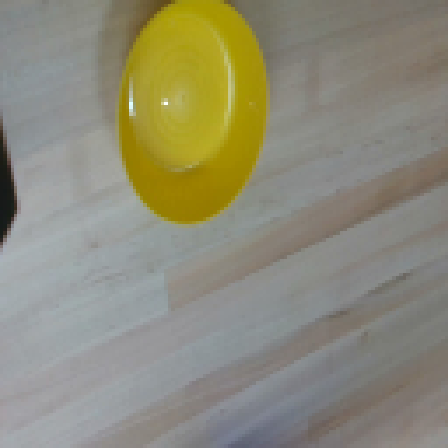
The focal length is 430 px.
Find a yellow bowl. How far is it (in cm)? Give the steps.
Location: (194, 110)
Opposite edges: (120, 112), (264, 112)
Span in pixels = 264 − 120 = 144 px
Physical span ≈ 11.5 cm
Distance from the camera = focal length × physical span / span in pixels = 430 × 11.5 / 144 = 34.3 cm
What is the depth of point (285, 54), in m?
0.374
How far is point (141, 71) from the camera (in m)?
0.335
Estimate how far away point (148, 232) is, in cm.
38.0
